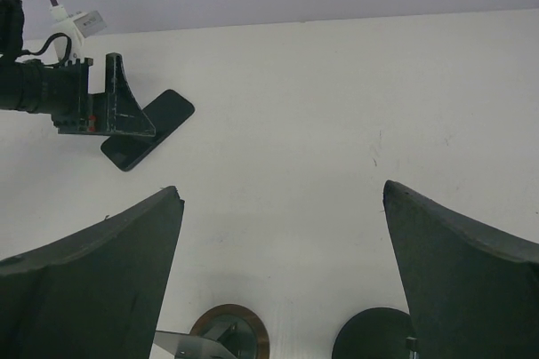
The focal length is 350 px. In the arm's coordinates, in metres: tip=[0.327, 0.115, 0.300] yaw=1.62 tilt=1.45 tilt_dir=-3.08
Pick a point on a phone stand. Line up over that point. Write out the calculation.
Phone stand: at (227, 335)
Where the gripper would land: (321, 300)
Error right in the image ≈ -0.097 m
Error up in the image ≈ -0.036 m
Image right, in the arm's axes = (cos(yaw), sin(yaw)) = (cos(1.62), sin(1.62)) = (-0.049, 0.999)
Image up, in the arm's axes = (-sin(yaw), cos(yaw)) = (-0.999, -0.049)
Move = error right · image right + error up · image up = -0.097 · (-0.049, 0.999) + (-0.036) · (-0.999, -0.049) = (0.041, -0.095) m
Target = tip + move = (0.327, 0.115) + (0.041, -0.095) = (0.368, 0.020) m
Distance to move = √(0.041² + (-0.095)²) = 0.103 m
Lined up already (within 0.02 m)? 0.103 ≥ 0.02, so no
